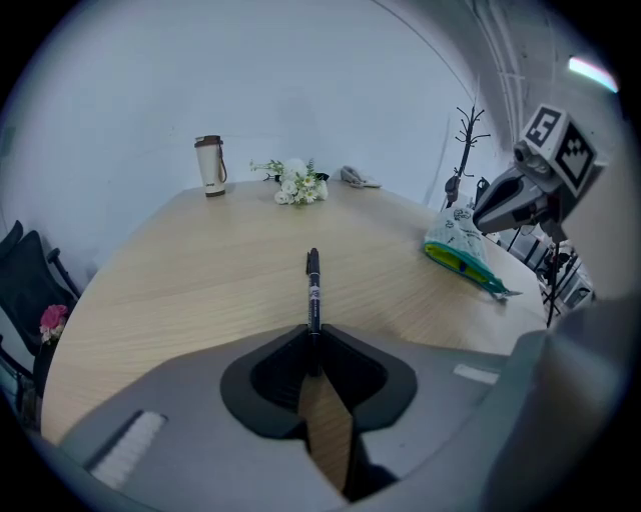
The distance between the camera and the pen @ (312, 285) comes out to fourteen centimetres.
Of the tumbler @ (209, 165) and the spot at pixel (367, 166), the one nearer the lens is the tumbler @ (209, 165).
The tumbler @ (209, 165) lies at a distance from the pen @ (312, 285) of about forty-eight centimetres.
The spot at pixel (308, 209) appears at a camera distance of thirty-five centimetres.
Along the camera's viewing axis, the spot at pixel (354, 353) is seven centimetres out.
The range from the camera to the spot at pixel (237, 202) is thirty-seven centimetres.
